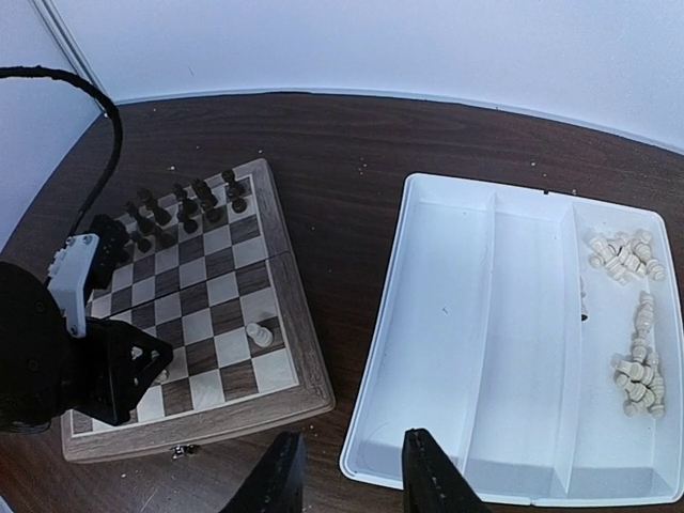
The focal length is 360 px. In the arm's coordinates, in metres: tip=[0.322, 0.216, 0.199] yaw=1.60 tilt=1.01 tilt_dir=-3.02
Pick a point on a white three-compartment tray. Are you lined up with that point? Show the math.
White three-compartment tray: at (485, 358)
Where the gripper would land if it went straight down: (390, 458)
Error right in the image ≈ 0.082 m
Error up in the image ≈ 0.074 m
Image right, in the arm's axes = (cos(yaw), sin(yaw)) = (cos(1.60), sin(1.60)) = (-0.029, 1.000)
Image up, in the arm's axes = (-sin(yaw), cos(yaw)) = (-1.000, -0.029)
Move = error right × image right + error up × image up = 0.082 × (-0.029, 1.000) + 0.074 × (-1.000, -0.029) = (-0.076, 0.080) m
New position = tip + move = (0.322, 0.216) + (-0.076, 0.080) = (0.246, 0.296) m
Distance to move = √((-0.076)² + 0.080²) = 0.110 m
Lined up (within 0.02 m)? 0.110 ≥ 0.02, so no
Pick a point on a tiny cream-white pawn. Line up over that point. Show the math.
Tiny cream-white pawn: at (262, 336)
Where the gripper would land if it went straight down: (390, 458)
Error right in the image ≈ -0.093 m
Error up in the image ≈ 0.094 m
Image right, in the arm's axes = (cos(yaw), sin(yaw)) = (cos(1.60), sin(1.60)) = (-0.029, 1.000)
Image up, in the arm's axes = (-sin(yaw), cos(yaw)) = (-1.000, -0.029)
Move = error right × image right + error up × image up = -0.093 × (-0.029, 1.000) + 0.094 × (-1.000, -0.029) = (-0.091, -0.096) m
New position = tip + move = (0.322, 0.216) + (-0.091, -0.096) = (0.231, 0.120) m
Distance to move = √((-0.091)² + (-0.096)²) = 0.132 m
Lined up before moving (within 0.02 m)? 0.132 ≥ 0.02, so no
